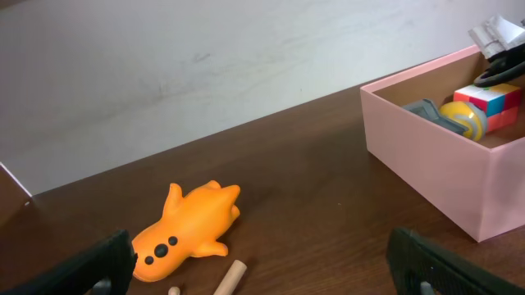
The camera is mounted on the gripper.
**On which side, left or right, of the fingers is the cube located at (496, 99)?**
Right.

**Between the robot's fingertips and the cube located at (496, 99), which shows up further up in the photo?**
The cube located at (496, 99).

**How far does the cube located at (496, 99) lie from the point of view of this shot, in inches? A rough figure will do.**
13 inches.

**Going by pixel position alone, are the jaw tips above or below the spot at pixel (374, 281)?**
Above.

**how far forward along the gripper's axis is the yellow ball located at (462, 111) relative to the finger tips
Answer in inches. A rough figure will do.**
10 inches.

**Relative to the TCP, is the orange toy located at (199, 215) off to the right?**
No.

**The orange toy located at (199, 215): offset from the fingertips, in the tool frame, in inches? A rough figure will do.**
Left: 3 inches, down: 5 inches and forward: 7 inches.

